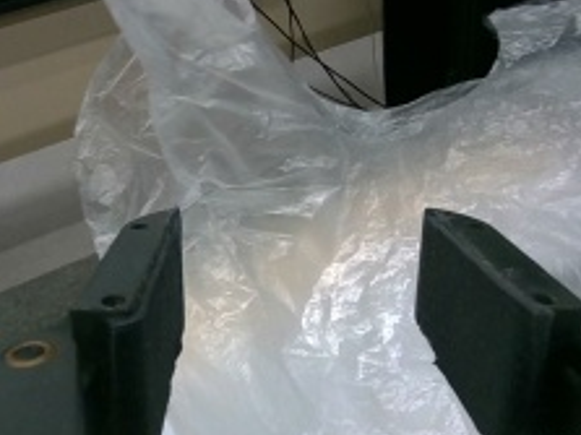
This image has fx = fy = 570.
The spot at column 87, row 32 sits 1.4 meters from the camera.
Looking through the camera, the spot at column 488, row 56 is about 1.4 meters away.
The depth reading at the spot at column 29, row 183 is 2.0 meters.
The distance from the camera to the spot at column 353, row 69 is 1.8 meters.
